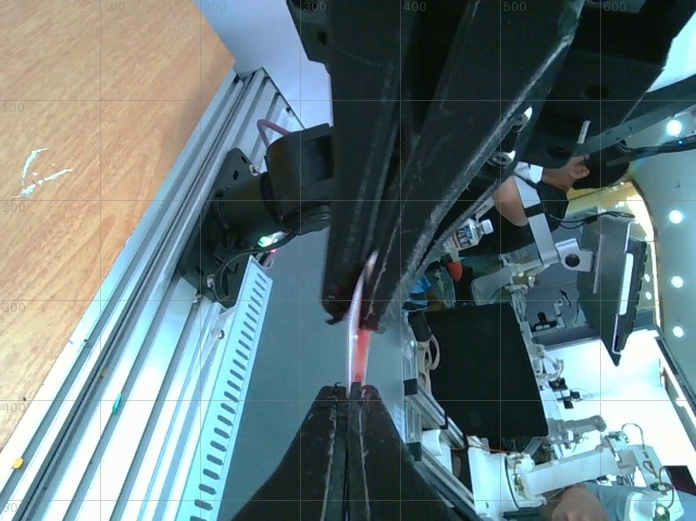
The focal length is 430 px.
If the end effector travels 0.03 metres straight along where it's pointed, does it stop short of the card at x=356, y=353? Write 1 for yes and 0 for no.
0
